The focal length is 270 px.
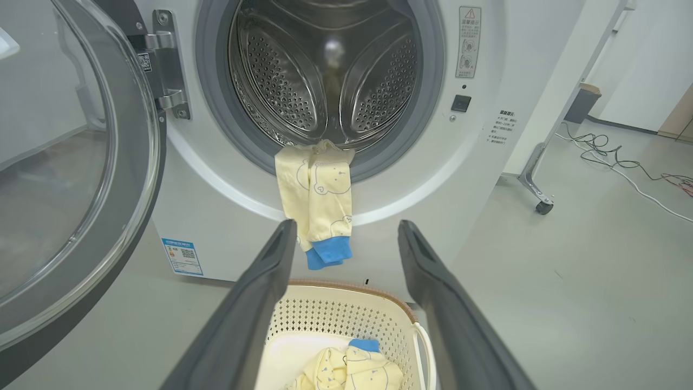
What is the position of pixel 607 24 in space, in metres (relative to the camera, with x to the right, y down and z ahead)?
(0.926, -0.583, 0.878)

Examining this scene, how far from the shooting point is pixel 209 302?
1.913 feet

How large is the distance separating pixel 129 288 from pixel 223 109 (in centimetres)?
50.0

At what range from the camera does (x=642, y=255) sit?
36.40 inches

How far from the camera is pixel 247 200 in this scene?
477 mm

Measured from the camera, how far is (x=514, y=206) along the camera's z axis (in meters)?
1.07

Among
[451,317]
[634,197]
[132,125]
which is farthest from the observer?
[634,197]

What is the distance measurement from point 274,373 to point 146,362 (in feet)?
0.78

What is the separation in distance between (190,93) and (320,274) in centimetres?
41.5

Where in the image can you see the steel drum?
(330, 70)

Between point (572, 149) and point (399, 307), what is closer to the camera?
point (399, 307)

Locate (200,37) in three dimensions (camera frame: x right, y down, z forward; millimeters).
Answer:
(-186, -192, 330)

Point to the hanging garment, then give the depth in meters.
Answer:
(319,190), 0.443 meters

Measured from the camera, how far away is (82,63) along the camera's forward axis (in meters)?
0.22

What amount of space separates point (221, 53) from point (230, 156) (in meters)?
0.15

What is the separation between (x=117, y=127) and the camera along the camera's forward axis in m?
0.27

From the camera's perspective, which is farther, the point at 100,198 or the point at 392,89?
the point at 392,89

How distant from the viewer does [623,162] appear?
1.64 metres

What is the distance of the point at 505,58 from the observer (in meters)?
0.33
